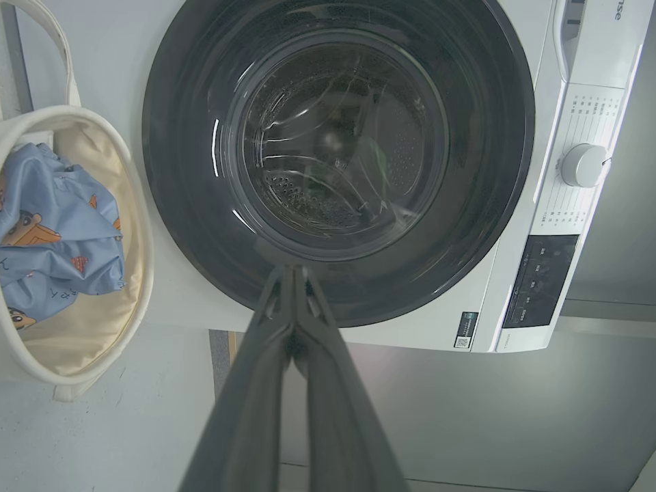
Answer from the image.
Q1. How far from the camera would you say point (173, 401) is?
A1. 1074 millimetres.

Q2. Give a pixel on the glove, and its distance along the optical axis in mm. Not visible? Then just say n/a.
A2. n/a

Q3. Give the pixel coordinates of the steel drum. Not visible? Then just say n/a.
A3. (305, 195)

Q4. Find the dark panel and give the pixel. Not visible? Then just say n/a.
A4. (540, 279)

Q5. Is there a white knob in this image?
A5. Yes.

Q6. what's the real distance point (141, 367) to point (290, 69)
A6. 844 millimetres.

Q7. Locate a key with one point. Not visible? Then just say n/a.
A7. n/a

